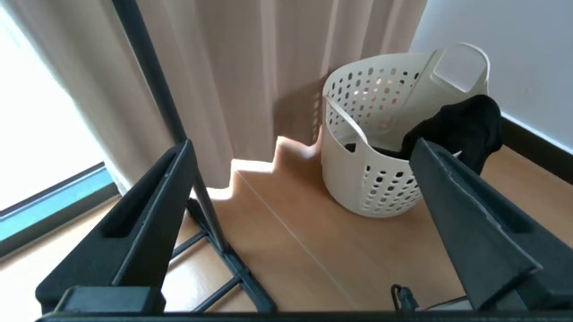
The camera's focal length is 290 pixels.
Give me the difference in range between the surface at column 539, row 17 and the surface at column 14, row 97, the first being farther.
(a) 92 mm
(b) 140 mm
b

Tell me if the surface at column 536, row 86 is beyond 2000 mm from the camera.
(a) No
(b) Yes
a

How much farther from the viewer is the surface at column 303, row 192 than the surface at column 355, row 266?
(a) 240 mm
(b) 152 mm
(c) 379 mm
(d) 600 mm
b

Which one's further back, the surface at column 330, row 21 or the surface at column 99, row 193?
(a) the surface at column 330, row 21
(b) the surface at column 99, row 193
b

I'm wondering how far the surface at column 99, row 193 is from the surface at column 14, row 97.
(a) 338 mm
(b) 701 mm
a

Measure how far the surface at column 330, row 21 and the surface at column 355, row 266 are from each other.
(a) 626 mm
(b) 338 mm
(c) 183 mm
a

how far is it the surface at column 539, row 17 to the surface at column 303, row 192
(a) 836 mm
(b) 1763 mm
a

